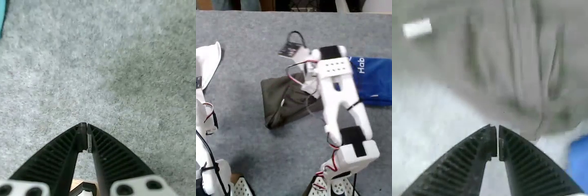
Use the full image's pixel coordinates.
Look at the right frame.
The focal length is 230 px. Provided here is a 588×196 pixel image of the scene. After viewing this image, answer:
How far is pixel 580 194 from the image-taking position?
79 millimetres

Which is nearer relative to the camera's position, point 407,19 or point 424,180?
point 424,180

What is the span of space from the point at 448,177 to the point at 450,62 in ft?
0.377

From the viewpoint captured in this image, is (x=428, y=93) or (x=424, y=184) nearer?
(x=424, y=184)

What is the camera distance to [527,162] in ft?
0.336

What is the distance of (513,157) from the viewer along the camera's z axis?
108mm

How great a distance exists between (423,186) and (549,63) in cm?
13.5

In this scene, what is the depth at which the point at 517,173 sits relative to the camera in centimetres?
9.8

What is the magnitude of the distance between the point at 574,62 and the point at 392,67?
0.488 ft

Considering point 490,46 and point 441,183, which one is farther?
point 490,46

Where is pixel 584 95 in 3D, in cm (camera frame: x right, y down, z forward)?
(8.1, -0.2, 19.1)

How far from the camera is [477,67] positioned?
19.0 centimetres

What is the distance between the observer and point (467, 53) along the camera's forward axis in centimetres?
18.7

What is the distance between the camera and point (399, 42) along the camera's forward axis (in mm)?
187

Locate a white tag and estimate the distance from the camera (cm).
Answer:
[416,27], 18.2 cm

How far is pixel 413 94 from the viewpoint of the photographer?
0.668ft

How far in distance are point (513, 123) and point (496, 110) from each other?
0.019 metres

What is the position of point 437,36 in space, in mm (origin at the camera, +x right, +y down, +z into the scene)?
(-40, -48, 183)
